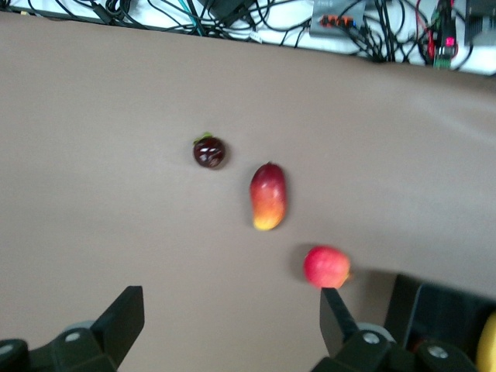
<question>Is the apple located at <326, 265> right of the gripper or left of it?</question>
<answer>Right, no doubt.</answer>
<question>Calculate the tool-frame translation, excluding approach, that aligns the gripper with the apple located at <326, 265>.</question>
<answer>Go 5.4 in to the right and 3.8 in down.</answer>
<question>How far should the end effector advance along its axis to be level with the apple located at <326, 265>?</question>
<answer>Something like 13.1 in.</answer>
